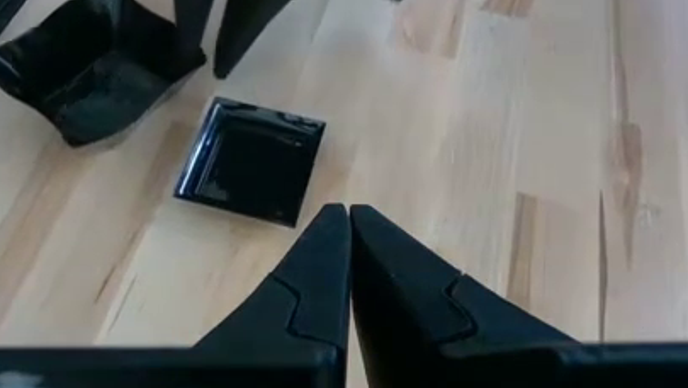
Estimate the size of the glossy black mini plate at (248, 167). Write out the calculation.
Real size ≈ 6.3 cm
Edges: (193, 145), (310, 175)
Size in pixels = √((310 − 193)² + (175 − 145)²) = 121 px
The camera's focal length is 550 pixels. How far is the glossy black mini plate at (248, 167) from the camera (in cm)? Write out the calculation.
Distance = focal length × real size ÷ size in pixels = 550 × 6.3 ÷ 121 = 28.6 cm
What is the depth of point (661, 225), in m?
0.283
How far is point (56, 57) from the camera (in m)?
0.306
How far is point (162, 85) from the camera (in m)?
0.313
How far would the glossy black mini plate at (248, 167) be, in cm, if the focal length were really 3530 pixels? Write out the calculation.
Distance = focal length × real size ÷ size in pixels = 3530 × 6.3 ÷ 121 = 183.8 cm
